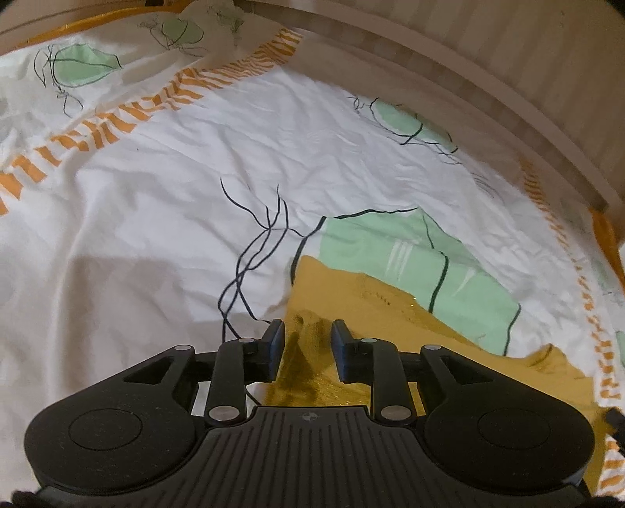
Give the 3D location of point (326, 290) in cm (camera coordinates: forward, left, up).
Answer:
(20.5, -1.2, -2.1)

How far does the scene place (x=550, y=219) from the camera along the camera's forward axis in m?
0.51

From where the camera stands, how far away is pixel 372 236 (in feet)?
0.84

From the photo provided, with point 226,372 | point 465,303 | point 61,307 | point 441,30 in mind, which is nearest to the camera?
point 226,372

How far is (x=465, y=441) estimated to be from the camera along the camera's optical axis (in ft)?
0.15

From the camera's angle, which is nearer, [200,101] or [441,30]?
[200,101]

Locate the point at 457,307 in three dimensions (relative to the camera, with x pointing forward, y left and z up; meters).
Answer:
(0.241, -0.135, -0.042)

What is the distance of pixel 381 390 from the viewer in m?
0.07

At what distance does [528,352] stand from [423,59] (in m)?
0.89

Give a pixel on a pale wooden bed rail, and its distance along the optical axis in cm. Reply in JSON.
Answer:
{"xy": [469, 78], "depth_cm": 66.7}

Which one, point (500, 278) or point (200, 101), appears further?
point (200, 101)

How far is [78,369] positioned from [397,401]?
0.508 feet

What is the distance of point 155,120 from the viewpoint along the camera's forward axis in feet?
0.95

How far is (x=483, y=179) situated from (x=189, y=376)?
1.939 feet

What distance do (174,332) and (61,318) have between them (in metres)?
0.07

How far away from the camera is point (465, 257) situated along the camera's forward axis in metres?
0.28

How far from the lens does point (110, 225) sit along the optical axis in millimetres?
177

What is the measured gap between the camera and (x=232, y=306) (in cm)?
17.7

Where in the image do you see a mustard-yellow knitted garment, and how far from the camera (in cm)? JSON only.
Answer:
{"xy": [371, 313], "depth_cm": 20.7}

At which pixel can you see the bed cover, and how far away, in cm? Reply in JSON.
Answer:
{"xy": [156, 219], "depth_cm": 19.9}
